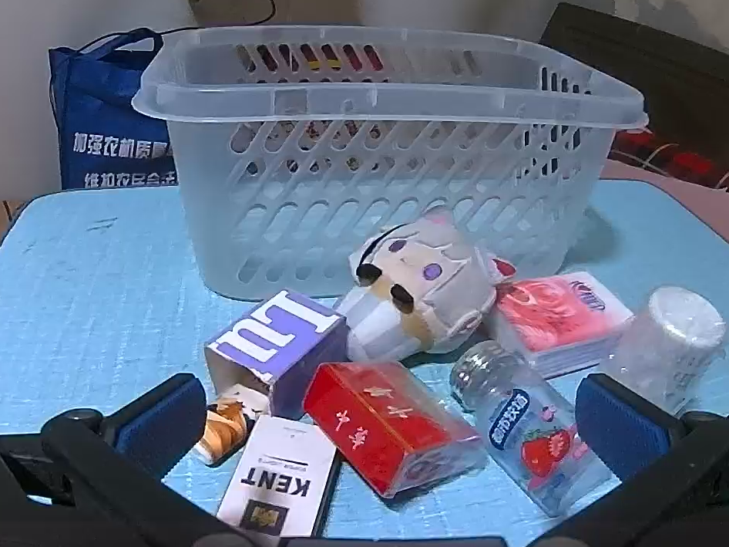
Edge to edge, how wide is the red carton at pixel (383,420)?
6.6cm
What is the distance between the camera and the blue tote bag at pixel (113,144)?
78.9cm
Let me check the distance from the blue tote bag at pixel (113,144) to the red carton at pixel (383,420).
74.7cm
